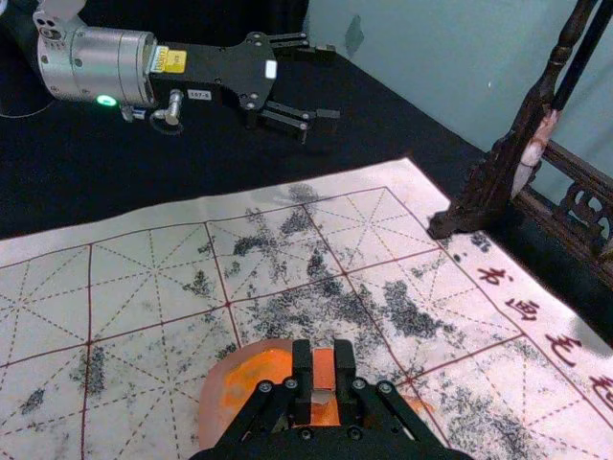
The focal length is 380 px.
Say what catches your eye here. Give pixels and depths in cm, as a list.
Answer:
- small orange-ended block [325,368]: 16.0 cm

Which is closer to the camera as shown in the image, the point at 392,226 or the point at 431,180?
the point at 392,226

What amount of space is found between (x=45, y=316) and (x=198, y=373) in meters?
0.127

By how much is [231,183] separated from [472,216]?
24.3 cm

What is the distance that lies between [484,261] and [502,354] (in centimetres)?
9.3

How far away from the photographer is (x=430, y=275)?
31.9 centimetres

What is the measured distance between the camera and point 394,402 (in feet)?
0.452

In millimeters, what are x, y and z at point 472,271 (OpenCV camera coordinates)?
(145, 36, 322)

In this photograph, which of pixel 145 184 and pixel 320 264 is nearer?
pixel 320 264

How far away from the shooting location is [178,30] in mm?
808

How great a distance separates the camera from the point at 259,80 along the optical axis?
0.291 metres

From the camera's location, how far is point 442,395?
24.1 cm

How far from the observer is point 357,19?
0.674m

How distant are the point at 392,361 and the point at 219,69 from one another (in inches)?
9.92

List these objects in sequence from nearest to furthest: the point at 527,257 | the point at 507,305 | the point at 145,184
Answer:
the point at 507,305 → the point at 527,257 → the point at 145,184

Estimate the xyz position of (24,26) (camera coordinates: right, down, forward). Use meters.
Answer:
(-0.195, -0.142, 0.261)

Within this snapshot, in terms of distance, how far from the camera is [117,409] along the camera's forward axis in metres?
0.227

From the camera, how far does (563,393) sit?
0.243 meters
